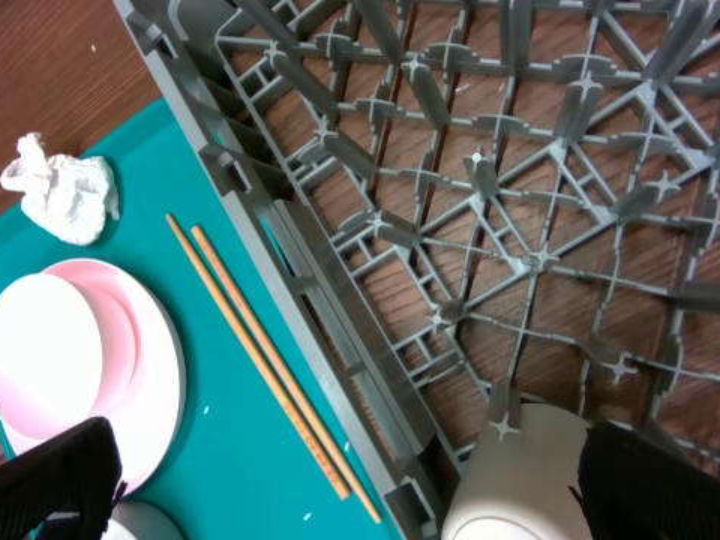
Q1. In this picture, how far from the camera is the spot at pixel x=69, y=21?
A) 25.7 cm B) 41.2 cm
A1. B

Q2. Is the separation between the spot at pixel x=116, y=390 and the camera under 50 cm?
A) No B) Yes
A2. B

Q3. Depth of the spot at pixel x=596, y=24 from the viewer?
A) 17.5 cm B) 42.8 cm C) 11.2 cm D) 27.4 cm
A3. D

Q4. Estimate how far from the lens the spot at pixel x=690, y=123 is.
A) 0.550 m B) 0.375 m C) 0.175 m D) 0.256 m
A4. D

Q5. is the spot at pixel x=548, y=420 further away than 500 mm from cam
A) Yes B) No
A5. B

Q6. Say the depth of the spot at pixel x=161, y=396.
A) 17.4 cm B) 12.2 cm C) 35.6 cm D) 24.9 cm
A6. C

